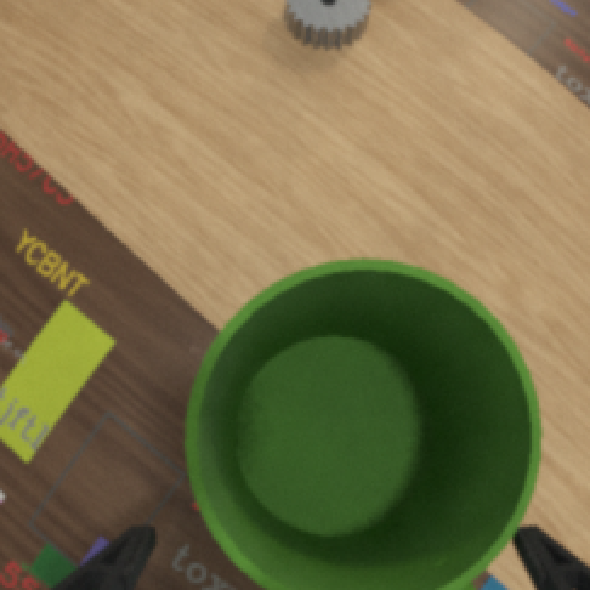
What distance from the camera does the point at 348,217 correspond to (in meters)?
0.269

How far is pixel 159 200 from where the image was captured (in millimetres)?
270

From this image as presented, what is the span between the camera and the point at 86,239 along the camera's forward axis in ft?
0.875

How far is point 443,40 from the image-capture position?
29.4cm

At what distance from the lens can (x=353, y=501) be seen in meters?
0.236

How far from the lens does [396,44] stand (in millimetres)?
292

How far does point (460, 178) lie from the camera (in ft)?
0.901

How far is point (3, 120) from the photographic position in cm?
28.1

